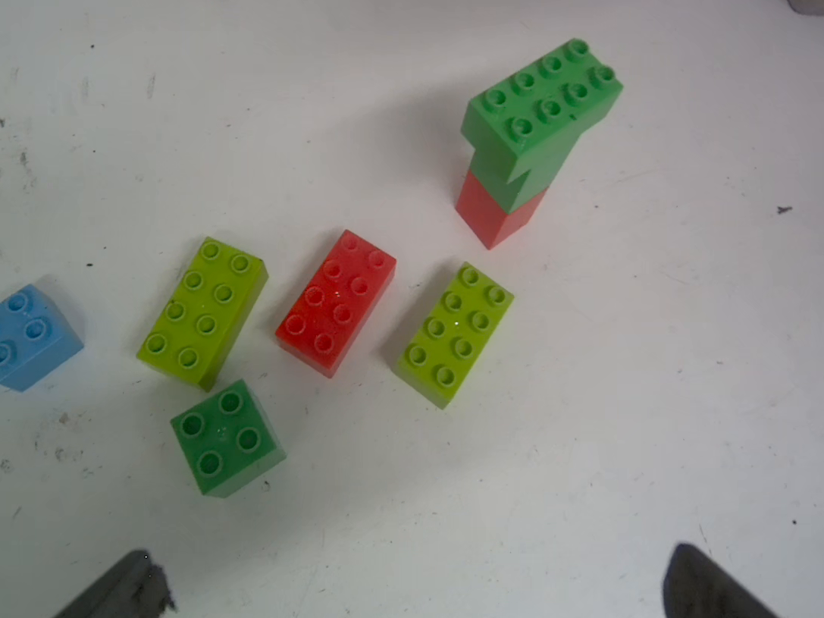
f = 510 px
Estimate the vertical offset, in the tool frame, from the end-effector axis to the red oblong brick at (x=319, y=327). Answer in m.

down 0.04

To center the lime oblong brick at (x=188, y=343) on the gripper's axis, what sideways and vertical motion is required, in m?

left 0.11; down 0.04

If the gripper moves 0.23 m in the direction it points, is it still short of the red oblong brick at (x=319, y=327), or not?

No.

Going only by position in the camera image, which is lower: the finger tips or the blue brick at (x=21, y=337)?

The finger tips.

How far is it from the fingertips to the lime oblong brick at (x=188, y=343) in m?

0.18

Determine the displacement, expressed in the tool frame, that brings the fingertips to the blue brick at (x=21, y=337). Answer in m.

left 0.18; down 0.04; forward 0.13

